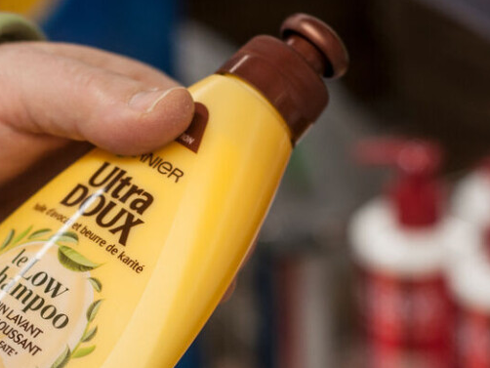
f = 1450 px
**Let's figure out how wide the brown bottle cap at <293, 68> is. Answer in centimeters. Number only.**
2.8

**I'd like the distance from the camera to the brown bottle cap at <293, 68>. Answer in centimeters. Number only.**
42.7

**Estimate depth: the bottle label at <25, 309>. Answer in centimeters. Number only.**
41.5

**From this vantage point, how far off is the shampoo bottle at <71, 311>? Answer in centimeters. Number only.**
41.3

